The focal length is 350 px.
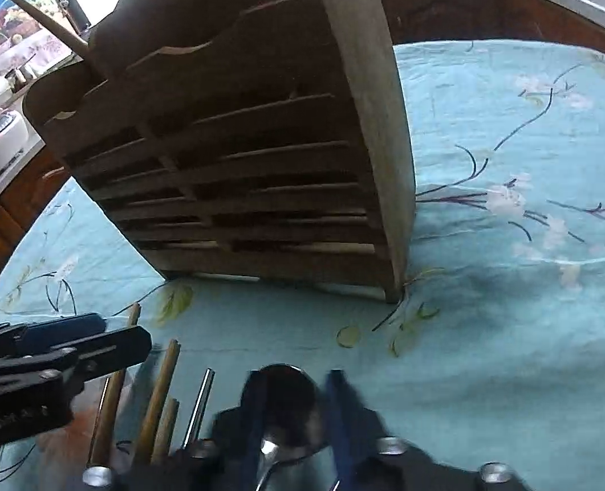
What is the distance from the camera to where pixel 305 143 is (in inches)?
3.85

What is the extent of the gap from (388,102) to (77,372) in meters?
0.153

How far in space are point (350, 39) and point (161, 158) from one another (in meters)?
0.079

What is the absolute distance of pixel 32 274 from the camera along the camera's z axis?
291mm

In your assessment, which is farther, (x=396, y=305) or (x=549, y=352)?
(x=396, y=305)

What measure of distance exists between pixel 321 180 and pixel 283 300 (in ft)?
0.228

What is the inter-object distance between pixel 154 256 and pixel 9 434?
12.5 cm

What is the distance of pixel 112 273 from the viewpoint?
0.748ft

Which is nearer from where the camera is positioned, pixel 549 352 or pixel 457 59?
pixel 549 352

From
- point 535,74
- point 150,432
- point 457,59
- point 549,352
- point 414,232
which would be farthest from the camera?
point 457,59

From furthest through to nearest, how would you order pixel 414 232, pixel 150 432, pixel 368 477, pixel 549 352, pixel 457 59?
pixel 457 59 → pixel 414 232 → pixel 150 432 → pixel 549 352 → pixel 368 477

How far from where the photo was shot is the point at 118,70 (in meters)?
0.093

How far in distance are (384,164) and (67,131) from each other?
0.129 meters

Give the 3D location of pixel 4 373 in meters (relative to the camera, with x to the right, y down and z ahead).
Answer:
(-0.105, 0.041, 0.084)

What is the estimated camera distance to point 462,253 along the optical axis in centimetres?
14.3

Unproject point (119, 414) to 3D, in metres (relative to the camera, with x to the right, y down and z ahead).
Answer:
(-0.091, 0.081, 0.142)

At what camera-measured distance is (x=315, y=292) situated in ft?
0.511

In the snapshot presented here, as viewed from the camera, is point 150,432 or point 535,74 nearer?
point 150,432

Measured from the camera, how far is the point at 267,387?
107 millimetres

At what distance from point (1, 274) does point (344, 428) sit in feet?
1.611

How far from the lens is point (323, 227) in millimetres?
123

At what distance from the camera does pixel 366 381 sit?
4.71 inches

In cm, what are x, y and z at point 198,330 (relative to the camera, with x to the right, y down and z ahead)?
(-5.1, 4.1, 16.4)
